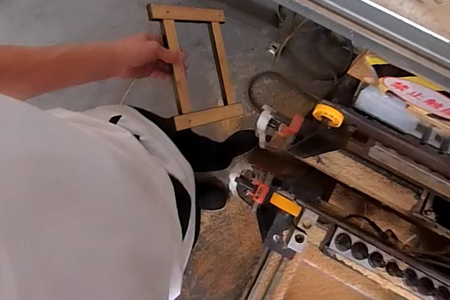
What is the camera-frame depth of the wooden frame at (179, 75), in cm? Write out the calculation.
Edges: (180, 5), (206, 125)
Actual span across the line of sight: about 25.3 cm
Span in pixels = sqrt((206 - 180)^2 + (125 - 5)^2) = 123 px
Focal length: about 320 px
Distance = focal length * actual span / span in pixels = 320 * 25.3 / 123 = 65.8 cm
